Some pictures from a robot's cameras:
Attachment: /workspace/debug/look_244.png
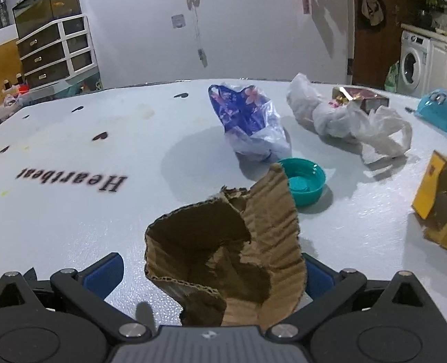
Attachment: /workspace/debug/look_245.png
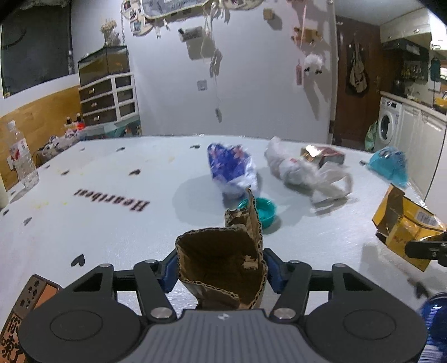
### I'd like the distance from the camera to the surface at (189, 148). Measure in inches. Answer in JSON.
{"value_in": 20.9}

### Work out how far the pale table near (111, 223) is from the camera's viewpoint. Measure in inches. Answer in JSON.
{"value_in": 11.6}

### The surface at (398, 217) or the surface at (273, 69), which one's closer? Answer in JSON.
{"value": "surface at (398, 217)"}

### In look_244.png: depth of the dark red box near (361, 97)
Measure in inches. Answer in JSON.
{"value_in": 13.2}

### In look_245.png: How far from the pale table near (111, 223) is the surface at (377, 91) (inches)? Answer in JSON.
{"value_in": 135.7}

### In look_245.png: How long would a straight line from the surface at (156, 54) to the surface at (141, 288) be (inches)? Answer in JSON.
{"value_in": 51.7}

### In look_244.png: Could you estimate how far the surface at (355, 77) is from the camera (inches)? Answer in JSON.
{"value_in": 104.5}

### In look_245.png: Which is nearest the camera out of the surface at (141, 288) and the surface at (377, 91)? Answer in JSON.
{"value": "surface at (141, 288)"}

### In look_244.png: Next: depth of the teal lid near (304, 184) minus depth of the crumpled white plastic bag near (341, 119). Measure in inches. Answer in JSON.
{"value_in": -1.5}

